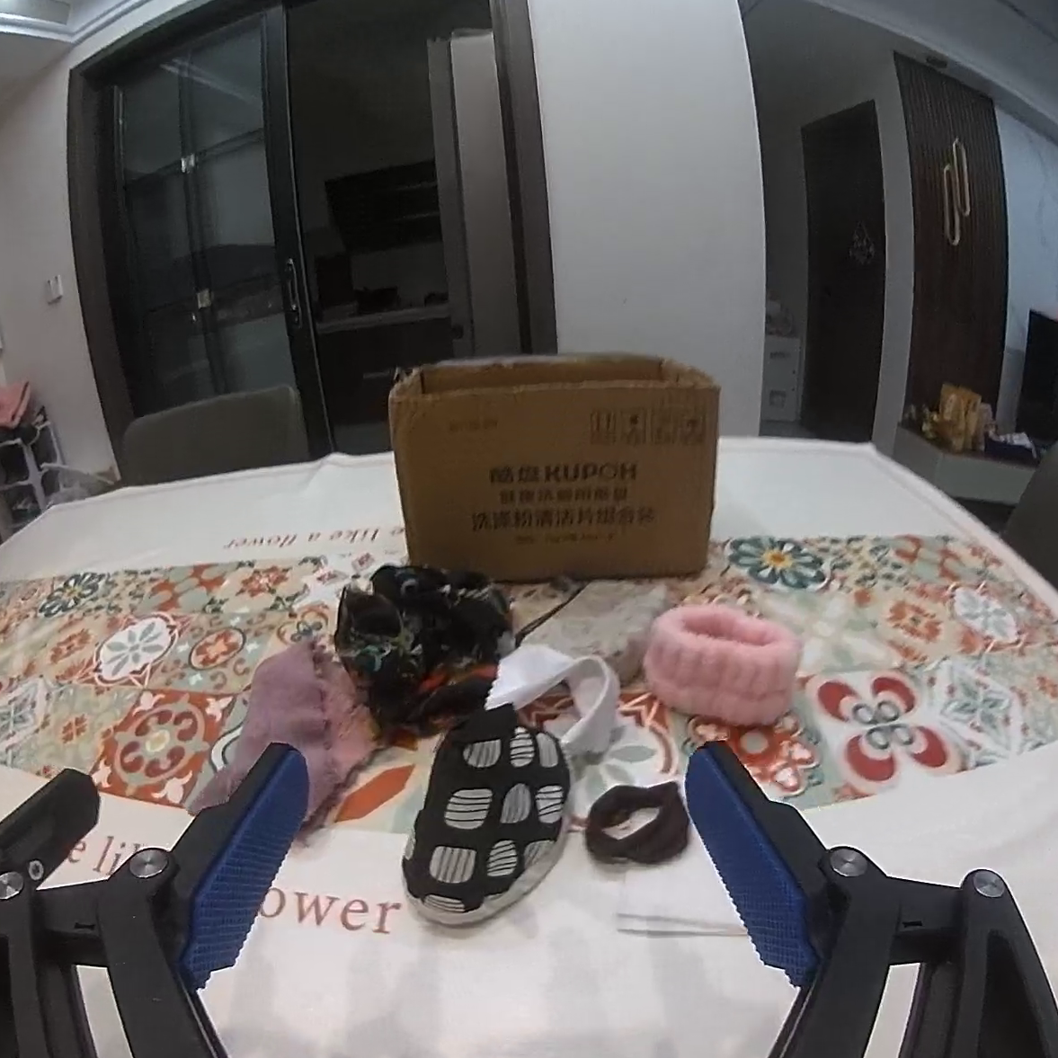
* **dist the dark patterned fabric at x=424, y=644 to the folded white tissue at x=672, y=898 (millimeters):** 208
* **the open cardboard box est. width (millimeters):** 229
* **the mauve cloth at x=297, y=715 ↔ the black-and-white patterned sock at x=488, y=813 distance (millimeters):** 141
* **deeper of the mauve cloth and the open cardboard box:** open cardboard box
